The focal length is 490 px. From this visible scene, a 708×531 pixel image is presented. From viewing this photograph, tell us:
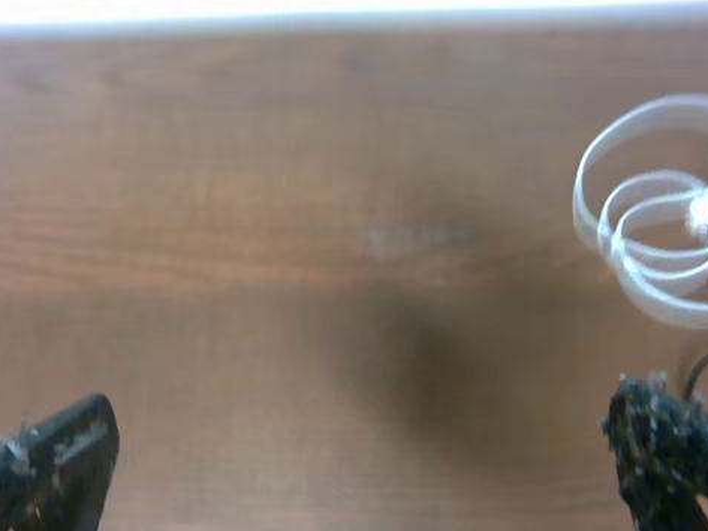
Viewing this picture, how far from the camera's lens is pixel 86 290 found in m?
0.355

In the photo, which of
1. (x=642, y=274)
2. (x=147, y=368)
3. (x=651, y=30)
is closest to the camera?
(x=147, y=368)

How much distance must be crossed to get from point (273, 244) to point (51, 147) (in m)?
0.238

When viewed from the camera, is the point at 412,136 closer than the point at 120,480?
No

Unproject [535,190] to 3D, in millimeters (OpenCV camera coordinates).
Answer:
(149, -62, 400)

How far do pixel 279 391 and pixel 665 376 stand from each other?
0.252 metres

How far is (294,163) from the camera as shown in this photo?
0.419m

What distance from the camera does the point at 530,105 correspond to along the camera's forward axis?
454 millimetres

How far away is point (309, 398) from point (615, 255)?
251mm

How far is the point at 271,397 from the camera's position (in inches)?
12.31

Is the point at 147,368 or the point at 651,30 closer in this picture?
the point at 147,368

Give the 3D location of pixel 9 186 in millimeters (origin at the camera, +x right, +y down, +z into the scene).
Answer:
(-295, -68, 410)

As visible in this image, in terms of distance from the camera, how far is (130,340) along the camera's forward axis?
0.335 meters

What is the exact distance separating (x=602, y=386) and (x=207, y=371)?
25.8 cm

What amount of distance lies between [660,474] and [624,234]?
13.76 inches

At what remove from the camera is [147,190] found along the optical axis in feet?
1.330

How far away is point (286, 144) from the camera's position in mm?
432

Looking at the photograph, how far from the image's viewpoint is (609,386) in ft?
1.028

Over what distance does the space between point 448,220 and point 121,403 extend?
267 mm

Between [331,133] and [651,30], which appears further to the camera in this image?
[651,30]

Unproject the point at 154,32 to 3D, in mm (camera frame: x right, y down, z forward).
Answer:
(-217, -254, 522)

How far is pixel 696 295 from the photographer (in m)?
0.347

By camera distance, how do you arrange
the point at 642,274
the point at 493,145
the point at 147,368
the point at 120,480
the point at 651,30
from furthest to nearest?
the point at 651,30 > the point at 493,145 > the point at 642,274 > the point at 147,368 > the point at 120,480
